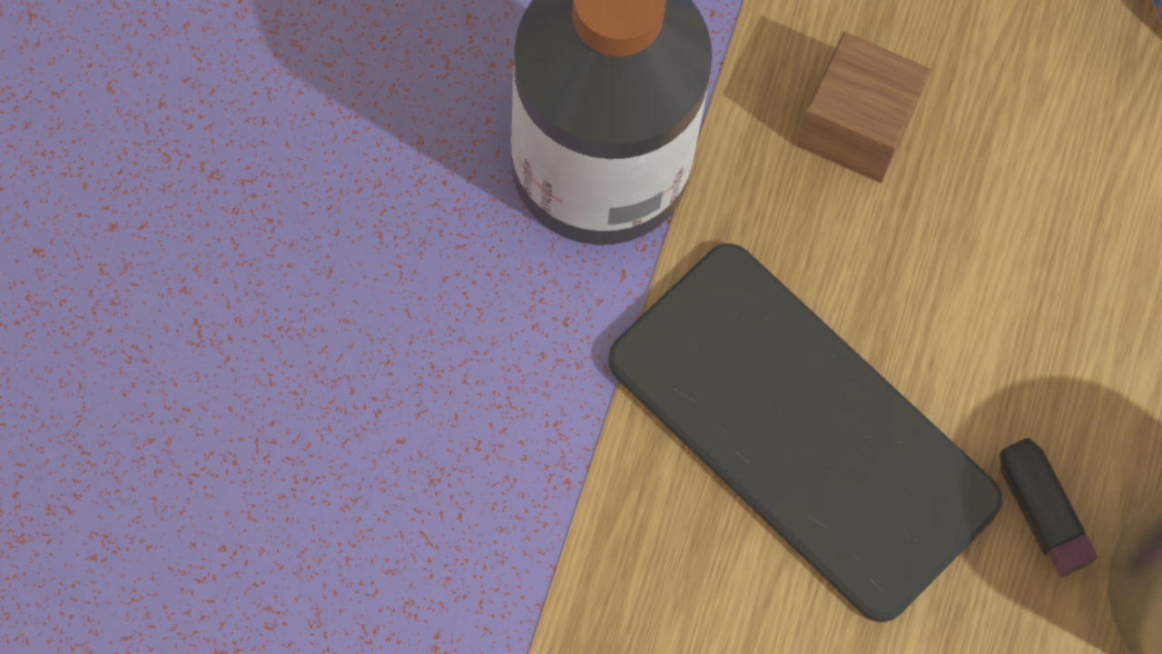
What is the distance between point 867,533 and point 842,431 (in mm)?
39

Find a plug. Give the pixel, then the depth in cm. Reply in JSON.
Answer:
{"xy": [1046, 507], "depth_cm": 92.8}

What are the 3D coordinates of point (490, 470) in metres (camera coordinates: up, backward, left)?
(-0.051, -0.941, 0.032)

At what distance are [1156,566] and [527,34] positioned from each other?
275mm

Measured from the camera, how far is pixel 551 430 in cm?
94.7

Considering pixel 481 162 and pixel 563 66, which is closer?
pixel 563 66

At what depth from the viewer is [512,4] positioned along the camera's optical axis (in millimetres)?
1002

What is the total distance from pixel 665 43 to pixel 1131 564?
24.1 cm

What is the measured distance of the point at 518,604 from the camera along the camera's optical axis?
92.6 cm

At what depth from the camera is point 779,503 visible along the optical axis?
36.69 inches

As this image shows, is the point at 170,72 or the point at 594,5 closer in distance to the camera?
the point at 594,5

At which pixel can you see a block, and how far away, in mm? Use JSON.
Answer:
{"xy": [862, 106], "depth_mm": 954}

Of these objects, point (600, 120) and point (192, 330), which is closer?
point (600, 120)

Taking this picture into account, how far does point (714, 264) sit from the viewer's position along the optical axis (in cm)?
96.1

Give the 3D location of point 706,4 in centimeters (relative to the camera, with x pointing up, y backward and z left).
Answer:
(12.4, -100.5, -4.8)

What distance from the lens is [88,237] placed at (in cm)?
96.5

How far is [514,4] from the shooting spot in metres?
1.002

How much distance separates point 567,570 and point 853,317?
0.468 ft

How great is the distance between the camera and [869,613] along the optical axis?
922 millimetres
